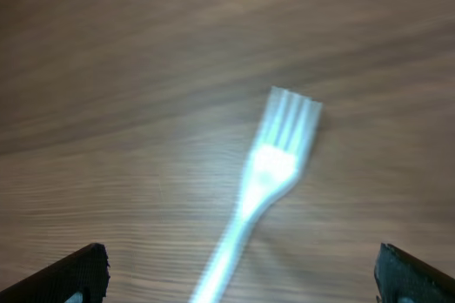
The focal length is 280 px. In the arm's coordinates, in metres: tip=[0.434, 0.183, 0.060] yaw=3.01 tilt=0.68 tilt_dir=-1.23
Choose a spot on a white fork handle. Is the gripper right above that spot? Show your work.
White fork handle: pixel (222, 262)
Spot straight below the gripper: (284, 233)
Offset right in the image ≈ -0.038 m
Offset up in the image ≈ -0.019 m
Image right, in the arm's axes = (cos(yaw), sin(yaw)) = (cos(3.01), sin(3.01)) = (-0.991, 0.131)
Image up, in the arm's axes = (-sin(yaw), cos(yaw)) = (-0.131, -0.991)
Move = offset right · image right + offset up · image up = -0.038 · (-0.991, 0.131) + (-0.019) · (-0.131, -0.991) = (0.040, 0.014) m
Goal = tip + move = (0.434, 0.183) + (0.040, 0.014) = (0.474, 0.197) m
Length of the move = √(0.040² + 0.014²) = 0.042 m
Lined up (within 0.02 m)? 0.042 ≥ 0.02, so no
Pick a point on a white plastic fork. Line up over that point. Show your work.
White plastic fork: pixel (278, 156)
Spot straight below the gripper: (284, 233)
Offset right in the image ≈ -0.001 m
Offset up in the image ≈ 0.043 m
Image right, in the arm's axes = (cos(yaw), sin(yaw)) = (cos(3.01), sin(3.01)) = (-0.991, 0.131)
Image up, in the arm's axes = (-sin(yaw), cos(yaw)) = (-0.131, -0.991)
Move = offset right · image right + offset up · image up = -0.001 · (-0.991, 0.131) + 0.043 · (-0.131, -0.991) = (-0.005, -0.043) m
Goal = tip + move = (0.434, 0.183) + (-0.005, -0.043) = (0.429, 0.140) m
Length of the move = √((-0.005)² + (-0.043)²) = 0.043 m
Already lined up (within 0.02 m)? 0.043 ≥ 0.02, so no
